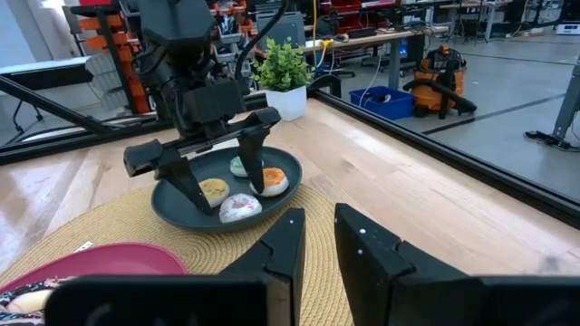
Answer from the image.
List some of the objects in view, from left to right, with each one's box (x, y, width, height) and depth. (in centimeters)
round woven placemat: [0, 186, 352, 140], 37.2 cm
pink plate: [0, 243, 188, 50], 28.7 cm
donut: [219, 194, 43, 30], 33.8 cm
green potted plant: [253, 38, 61, 83], 57.9 cm
blue plastic bin: [349, 86, 65, 34], 264.3 cm
orange vacuum cleaner: [403, 45, 74, 74], 248.3 cm

